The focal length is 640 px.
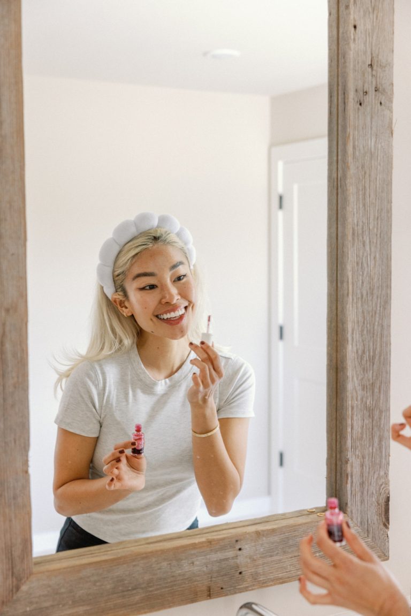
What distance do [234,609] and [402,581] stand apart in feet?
1.24

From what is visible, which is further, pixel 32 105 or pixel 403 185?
pixel 403 185

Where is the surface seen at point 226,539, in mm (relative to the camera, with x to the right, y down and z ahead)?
(33, 371, 1026)

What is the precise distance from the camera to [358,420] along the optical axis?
115 cm

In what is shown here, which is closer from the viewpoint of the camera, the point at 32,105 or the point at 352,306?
the point at 32,105

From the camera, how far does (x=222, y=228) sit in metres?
1.05

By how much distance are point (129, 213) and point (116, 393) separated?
0.28 metres

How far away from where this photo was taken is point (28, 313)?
907 mm

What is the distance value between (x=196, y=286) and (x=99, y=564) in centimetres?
45

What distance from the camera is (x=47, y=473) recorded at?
94 centimetres

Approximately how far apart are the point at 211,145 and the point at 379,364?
1.63 feet

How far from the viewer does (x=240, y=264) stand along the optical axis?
42.1 inches

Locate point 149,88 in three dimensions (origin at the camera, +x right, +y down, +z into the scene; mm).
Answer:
(-87, -340, 987)

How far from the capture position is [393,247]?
1.21 meters

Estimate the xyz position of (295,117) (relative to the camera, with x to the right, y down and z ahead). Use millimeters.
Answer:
(153, -325, 1090)

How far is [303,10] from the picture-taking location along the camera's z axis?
3.53 ft

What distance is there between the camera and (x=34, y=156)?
0.91 meters

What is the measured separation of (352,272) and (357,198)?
0.43 ft

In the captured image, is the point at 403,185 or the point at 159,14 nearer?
the point at 159,14

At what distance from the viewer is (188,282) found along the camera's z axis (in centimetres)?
103

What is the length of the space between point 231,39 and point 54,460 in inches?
28.3
